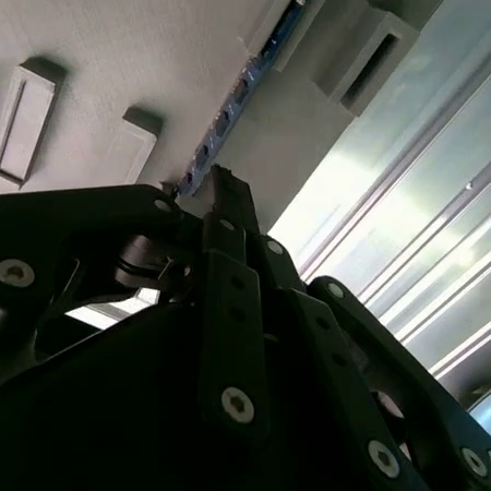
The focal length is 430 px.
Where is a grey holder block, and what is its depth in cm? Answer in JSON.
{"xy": [36, 81], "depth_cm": 17.7}
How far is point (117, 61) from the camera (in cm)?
18.2
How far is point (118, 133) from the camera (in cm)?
18.8
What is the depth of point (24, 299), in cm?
7.2
